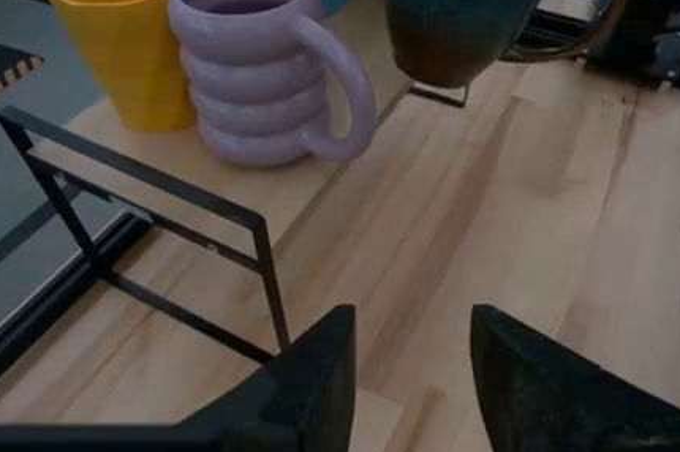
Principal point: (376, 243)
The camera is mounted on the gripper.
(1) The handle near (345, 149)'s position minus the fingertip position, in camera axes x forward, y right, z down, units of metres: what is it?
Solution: (0.195, -0.028, -0.075)
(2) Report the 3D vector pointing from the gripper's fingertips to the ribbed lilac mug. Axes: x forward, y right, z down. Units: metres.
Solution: (0.193, -0.089, -0.163)
